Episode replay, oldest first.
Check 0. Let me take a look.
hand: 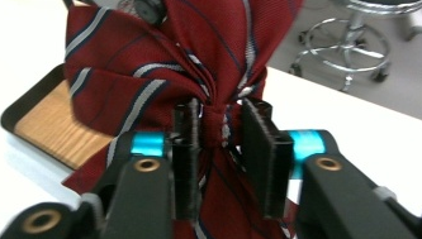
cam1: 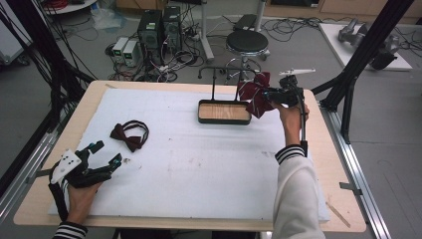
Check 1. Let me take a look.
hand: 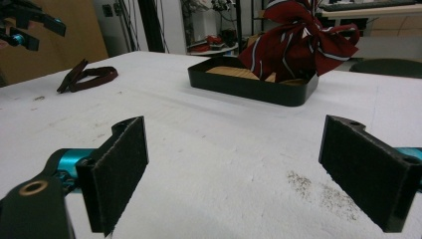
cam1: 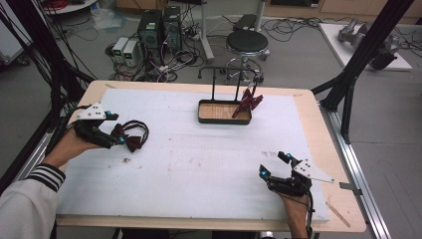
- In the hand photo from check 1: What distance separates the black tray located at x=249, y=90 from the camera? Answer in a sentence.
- The camera is 12.1 inches from the black tray located at x=249, y=90.
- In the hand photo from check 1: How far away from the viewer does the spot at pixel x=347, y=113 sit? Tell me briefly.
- About 10.0 inches.
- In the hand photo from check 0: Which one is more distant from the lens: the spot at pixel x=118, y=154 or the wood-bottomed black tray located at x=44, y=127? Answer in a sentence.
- It would be the wood-bottomed black tray located at x=44, y=127.
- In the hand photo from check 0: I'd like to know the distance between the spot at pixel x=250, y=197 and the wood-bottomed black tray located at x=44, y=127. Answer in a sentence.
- My estimate is 10.0 inches.
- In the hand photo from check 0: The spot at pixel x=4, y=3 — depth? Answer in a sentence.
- The camera is 16.1 inches from the spot at pixel x=4, y=3.
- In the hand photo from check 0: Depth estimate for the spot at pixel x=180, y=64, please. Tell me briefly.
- Looks like 3.8 inches.
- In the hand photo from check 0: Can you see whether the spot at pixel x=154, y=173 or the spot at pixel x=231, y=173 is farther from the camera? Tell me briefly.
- Probably the spot at pixel x=231, y=173.
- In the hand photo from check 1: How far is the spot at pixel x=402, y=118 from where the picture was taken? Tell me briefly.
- Somewhere near 9.2 inches.
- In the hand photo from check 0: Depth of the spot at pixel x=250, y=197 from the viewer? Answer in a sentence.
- I'd say 3.7 inches.
